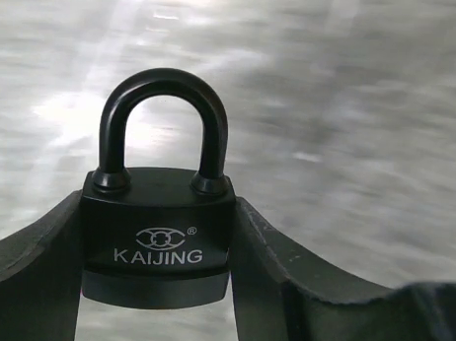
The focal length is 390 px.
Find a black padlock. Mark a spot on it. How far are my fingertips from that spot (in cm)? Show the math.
Where the fingertips would meet: at (164, 204), depth ≈ 14.9 cm
Black padlock: at (157, 222), depth ≈ 12.1 cm
Ahead = object depth - fingertip depth = 12.1 - 14.9 = -2.8 cm
Right of the fingertips ≈ -0.1 cm
Down from the fingertips ≈ 0.2 cm
Straight-line distance = √(ahead² + right² + down²) = √((-2.8)² + (-0.1)² + 0.2²) = 2.8 cm
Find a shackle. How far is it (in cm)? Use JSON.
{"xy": [155, 82], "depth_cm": 11.4}
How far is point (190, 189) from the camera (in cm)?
13.2
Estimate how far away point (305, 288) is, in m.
0.066
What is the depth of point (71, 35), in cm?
25.3
